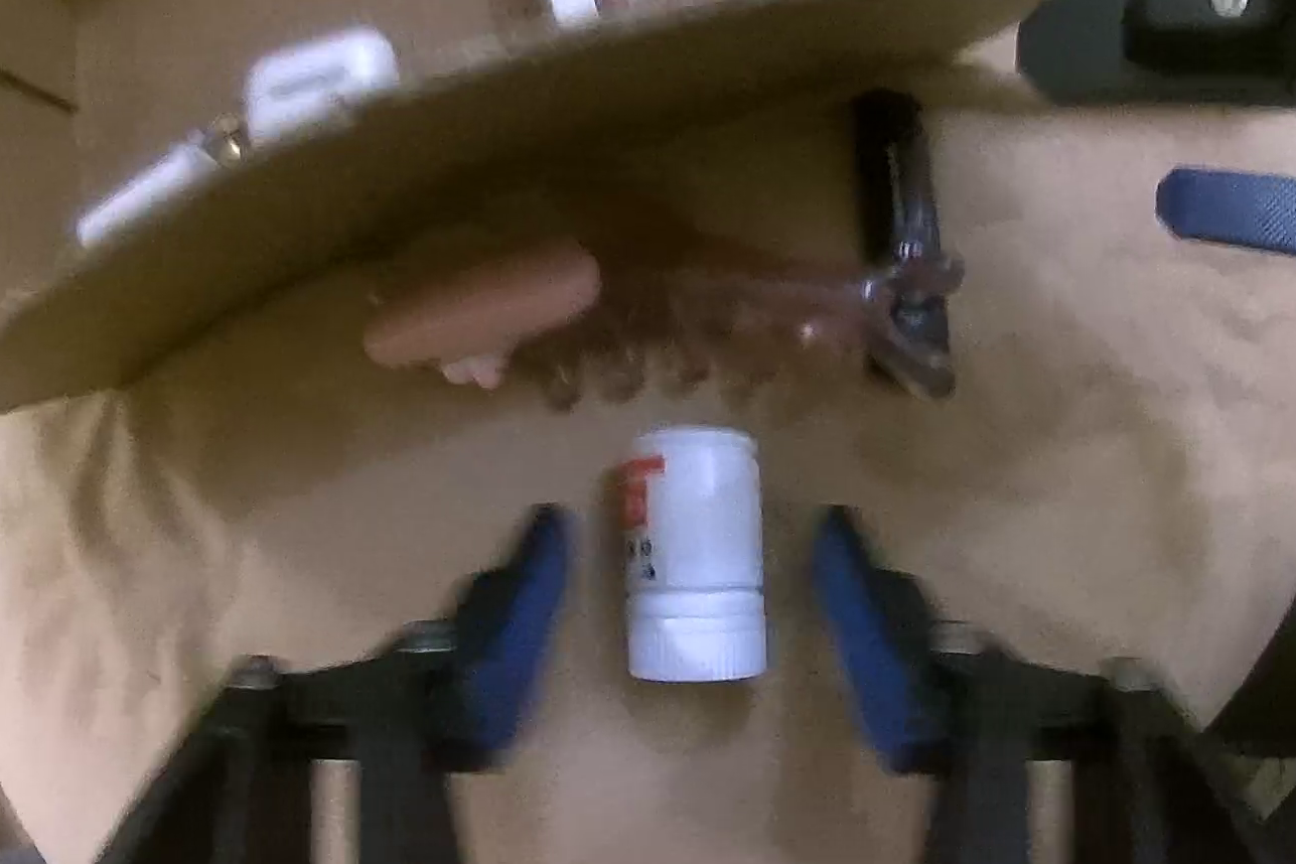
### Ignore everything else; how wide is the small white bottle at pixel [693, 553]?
0.024 meters

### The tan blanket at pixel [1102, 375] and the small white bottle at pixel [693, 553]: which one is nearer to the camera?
the small white bottle

